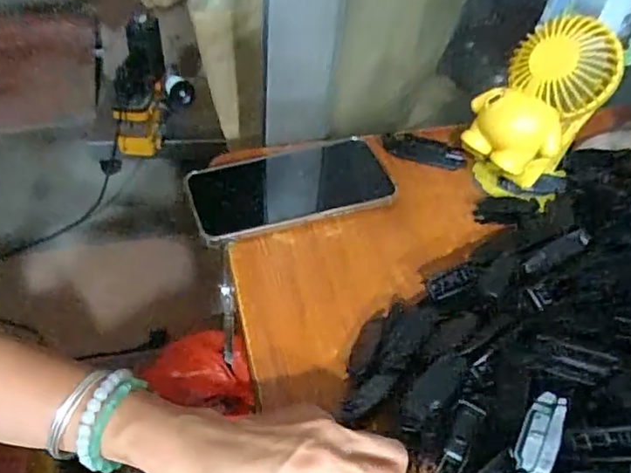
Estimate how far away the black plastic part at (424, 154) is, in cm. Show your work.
Opposite edges: (381, 139), (467, 162)
Physical size ≈ 7.9 cm
Size in pixels = sqrt((467 - 381)^2 + (162 - 139)^2) = 89 px
Focal length ≈ 560 px
Distance from the camera = focal length * physical size / size in pixels = 560 * 7.9 / 89 = 49.7 cm
